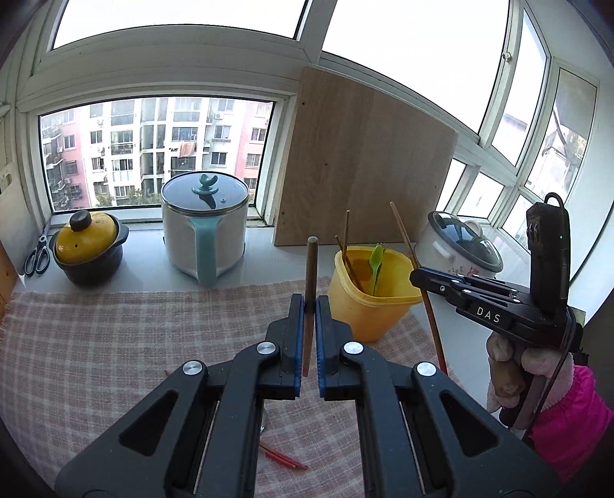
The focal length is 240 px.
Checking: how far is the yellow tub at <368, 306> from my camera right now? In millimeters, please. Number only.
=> 301
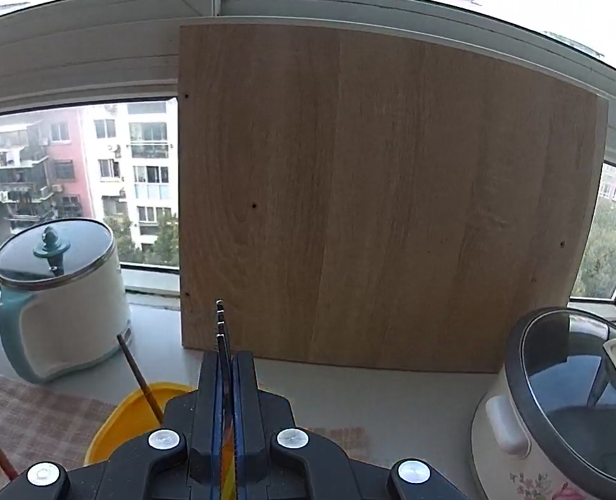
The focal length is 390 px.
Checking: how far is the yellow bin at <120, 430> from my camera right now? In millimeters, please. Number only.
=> 246
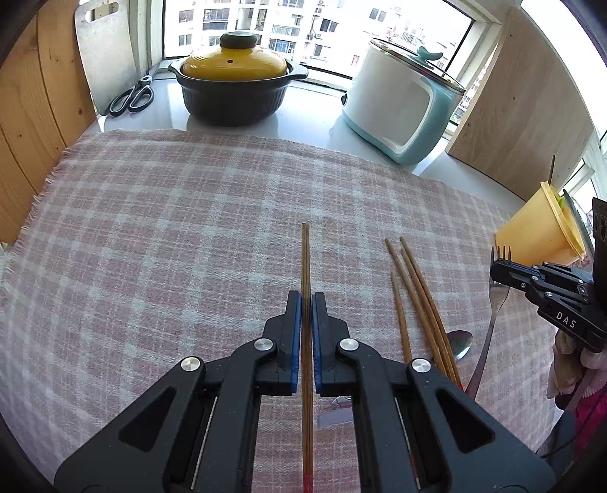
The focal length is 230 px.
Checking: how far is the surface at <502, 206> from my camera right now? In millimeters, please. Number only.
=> 381
